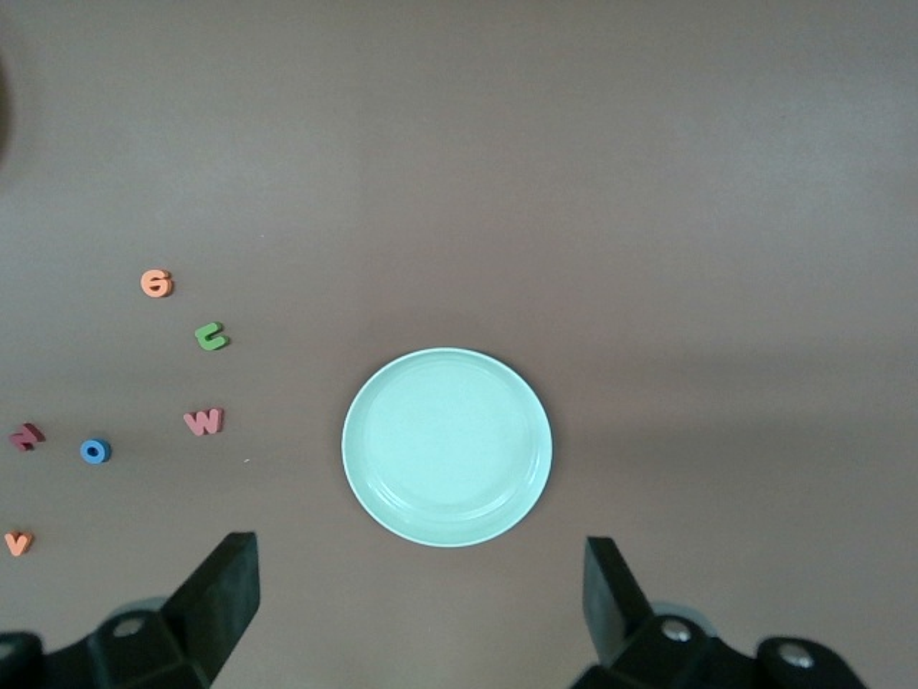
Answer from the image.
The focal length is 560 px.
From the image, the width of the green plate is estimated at 200 mm.
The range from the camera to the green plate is 542 mm.
